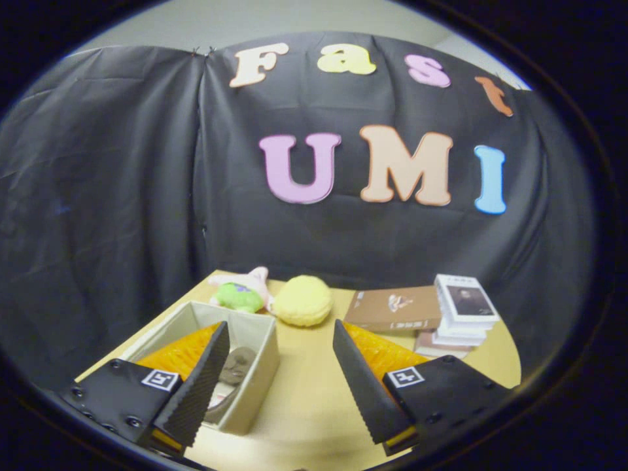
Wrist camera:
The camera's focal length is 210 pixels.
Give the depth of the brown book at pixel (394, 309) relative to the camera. Maybe 52.5 centimetres.
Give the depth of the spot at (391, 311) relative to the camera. Maybe 52.1 centimetres.
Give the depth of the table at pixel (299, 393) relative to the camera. Maybe 32.5 centimetres.
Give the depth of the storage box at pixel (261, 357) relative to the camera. Maybe 25.7 centimetres.
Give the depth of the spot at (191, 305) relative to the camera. Maybe 35.4 centimetres.
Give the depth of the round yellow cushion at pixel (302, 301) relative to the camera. Maybe 52.3 centimetres.
